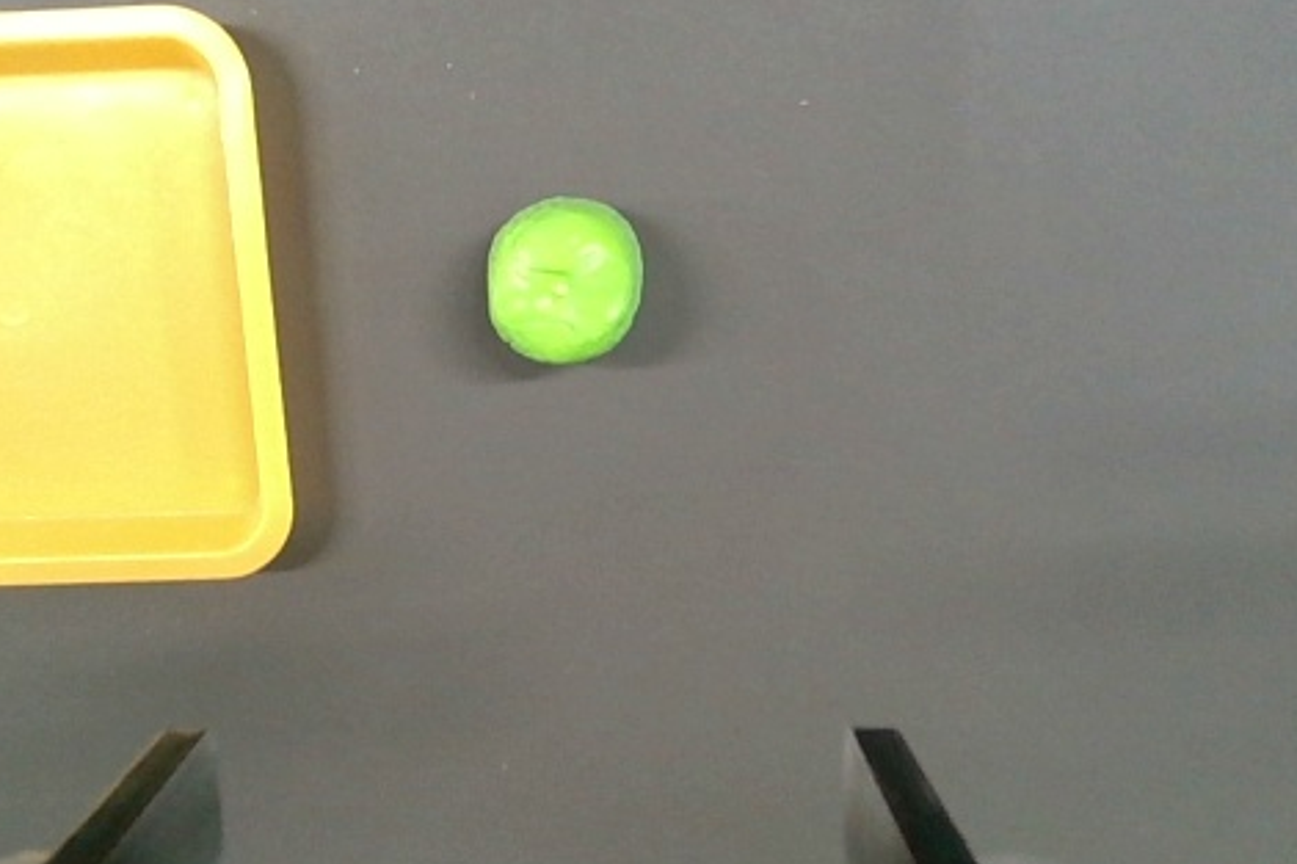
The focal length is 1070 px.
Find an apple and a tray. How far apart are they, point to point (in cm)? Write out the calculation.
Apple: pixel (569, 285), depth ~ 44.6 cm
Tray: pixel (260, 335), depth ~ 49.2 cm
Difference in the image plane ~ 14.4 cm
Depth difference = 49.2 - 44.6 = 4.6 cm
Distance = sqrt(difference in the image plane**2 + depth difference**2) = sqrt(14.4**2 + 4.6**2) = 15.1 cm
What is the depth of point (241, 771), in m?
0.566
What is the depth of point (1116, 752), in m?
0.560
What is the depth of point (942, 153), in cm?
50.0
